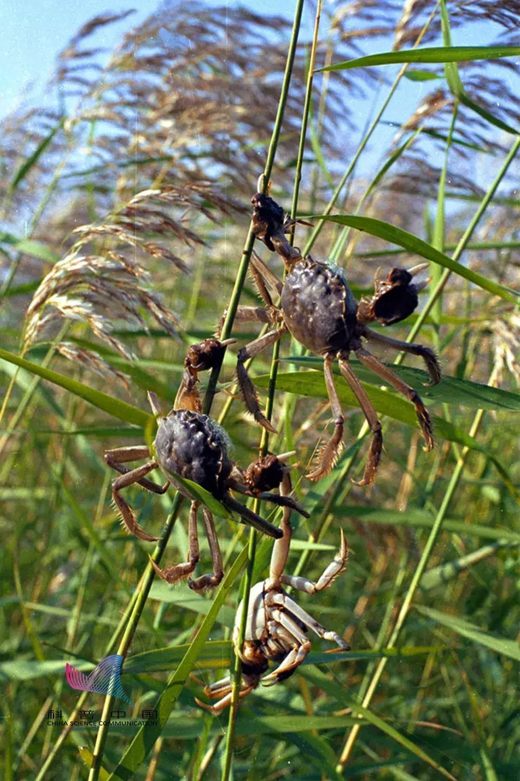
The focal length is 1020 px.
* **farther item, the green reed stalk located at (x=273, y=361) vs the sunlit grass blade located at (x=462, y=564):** sunlit grass blade
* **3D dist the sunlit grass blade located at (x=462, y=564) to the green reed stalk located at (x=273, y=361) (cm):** 46.3
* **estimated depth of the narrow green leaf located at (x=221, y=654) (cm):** 61.3
